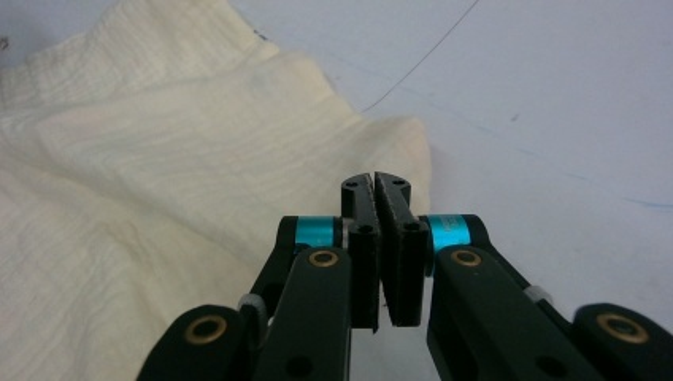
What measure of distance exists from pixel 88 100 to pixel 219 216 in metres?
0.14

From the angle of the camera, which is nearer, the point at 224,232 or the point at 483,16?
the point at 224,232

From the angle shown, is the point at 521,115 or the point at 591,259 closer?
the point at 591,259

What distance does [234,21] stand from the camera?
22.3cm

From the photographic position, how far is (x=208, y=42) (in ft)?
0.71

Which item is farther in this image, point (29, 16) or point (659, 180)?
point (29, 16)

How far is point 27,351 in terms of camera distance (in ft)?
0.47

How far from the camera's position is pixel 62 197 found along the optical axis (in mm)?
181

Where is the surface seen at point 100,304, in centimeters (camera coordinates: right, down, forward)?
(-10.1, 4.9, 14.7)

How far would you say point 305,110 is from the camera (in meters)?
0.17

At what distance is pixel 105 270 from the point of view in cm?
15.5

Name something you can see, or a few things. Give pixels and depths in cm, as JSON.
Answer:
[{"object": "plain mat", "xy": [556, 103], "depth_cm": 14.7}]

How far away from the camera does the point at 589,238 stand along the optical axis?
0.12 meters

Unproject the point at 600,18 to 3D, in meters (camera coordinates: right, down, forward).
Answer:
(0.126, -0.082, 0.164)

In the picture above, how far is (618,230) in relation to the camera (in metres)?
0.12

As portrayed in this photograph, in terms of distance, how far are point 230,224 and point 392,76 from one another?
10.6 centimetres

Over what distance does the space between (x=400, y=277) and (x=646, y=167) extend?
0.12 meters

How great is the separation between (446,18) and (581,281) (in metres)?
0.14
